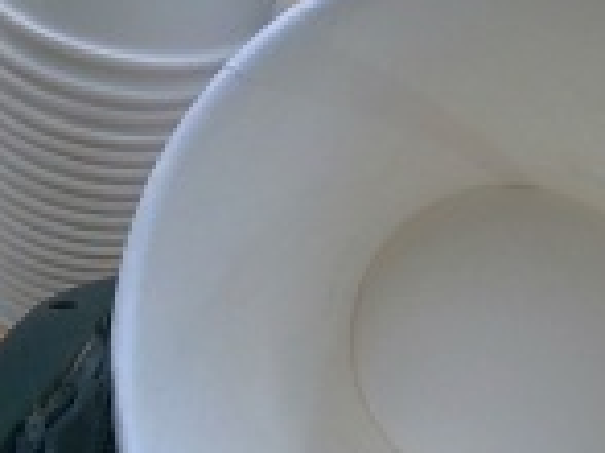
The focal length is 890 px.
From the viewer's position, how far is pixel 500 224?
11.8 centimetres

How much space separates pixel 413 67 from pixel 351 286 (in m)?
0.03

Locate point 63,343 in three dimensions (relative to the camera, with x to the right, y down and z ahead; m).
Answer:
(-0.022, 0.011, 0.084)

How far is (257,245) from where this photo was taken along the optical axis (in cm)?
9.9

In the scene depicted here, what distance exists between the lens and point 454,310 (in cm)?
12.0

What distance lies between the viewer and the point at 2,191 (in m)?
0.22

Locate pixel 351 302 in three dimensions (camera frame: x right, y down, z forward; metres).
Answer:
(0.007, 0.010, 0.121)

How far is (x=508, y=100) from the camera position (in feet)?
0.33

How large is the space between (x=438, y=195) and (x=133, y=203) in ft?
0.38

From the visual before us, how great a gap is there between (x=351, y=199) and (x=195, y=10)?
9.0 centimetres

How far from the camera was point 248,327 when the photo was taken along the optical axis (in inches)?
3.94

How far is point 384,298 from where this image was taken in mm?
122

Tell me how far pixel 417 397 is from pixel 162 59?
3.87 inches

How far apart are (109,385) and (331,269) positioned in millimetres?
36

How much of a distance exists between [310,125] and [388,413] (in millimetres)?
46

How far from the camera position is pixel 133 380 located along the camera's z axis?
0.09m

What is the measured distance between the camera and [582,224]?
4.55 inches

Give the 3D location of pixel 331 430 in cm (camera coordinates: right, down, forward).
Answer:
(0.4, 2.6, 11.1)
